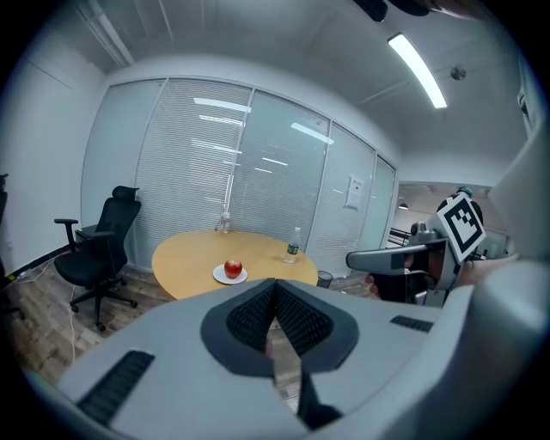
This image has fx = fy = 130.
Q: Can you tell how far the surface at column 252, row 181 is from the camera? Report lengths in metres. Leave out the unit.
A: 1.26
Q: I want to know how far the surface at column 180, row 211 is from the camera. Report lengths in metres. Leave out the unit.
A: 1.11
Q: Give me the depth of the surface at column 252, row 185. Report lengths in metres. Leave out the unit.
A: 1.26
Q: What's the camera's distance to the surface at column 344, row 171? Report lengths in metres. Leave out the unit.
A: 1.54
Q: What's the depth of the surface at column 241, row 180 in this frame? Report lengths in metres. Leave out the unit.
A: 1.23
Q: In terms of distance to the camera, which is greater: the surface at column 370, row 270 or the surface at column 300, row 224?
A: surface at column 300, row 224
